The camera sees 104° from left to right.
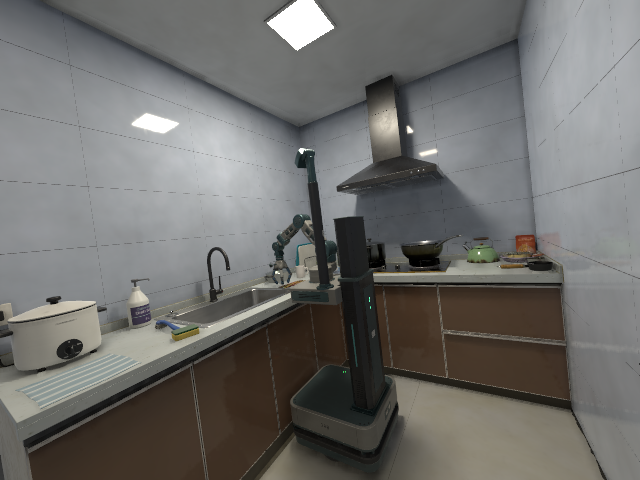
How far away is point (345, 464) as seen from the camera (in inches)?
49.81

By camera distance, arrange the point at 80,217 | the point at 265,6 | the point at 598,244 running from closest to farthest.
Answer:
the point at 598,244, the point at 80,217, the point at 265,6

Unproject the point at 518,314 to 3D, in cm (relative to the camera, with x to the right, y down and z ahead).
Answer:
(117.2, 44.0, 148.5)

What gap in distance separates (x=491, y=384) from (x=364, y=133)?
225.4cm

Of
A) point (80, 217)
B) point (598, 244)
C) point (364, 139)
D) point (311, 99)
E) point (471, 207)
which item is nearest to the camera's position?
point (598, 244)

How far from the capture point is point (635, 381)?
2.517ft

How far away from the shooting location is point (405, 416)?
60.23 inches

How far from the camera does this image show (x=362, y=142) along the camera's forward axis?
250.5 cm

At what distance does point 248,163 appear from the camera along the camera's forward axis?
2182mm

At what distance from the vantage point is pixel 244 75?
1873 mm

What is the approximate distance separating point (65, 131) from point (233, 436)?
1.644 meters

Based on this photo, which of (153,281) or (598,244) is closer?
(598,244)

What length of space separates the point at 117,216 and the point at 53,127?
1.518ft

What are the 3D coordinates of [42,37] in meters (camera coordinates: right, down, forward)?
(-1.287, -0.939, 1.167)

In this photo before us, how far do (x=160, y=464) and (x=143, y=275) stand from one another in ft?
2.991

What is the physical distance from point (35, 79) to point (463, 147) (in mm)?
2629

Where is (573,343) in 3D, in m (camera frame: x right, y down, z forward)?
(1.304, 0.532, 1.294)

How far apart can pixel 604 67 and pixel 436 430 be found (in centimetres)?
172.1

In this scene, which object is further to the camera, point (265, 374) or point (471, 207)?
point (471, 207)

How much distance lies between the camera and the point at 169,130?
1.627 metres

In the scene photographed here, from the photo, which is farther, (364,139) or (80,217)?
(364,139)

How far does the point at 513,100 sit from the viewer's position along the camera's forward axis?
6.137 ft

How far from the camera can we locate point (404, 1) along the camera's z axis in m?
1.410
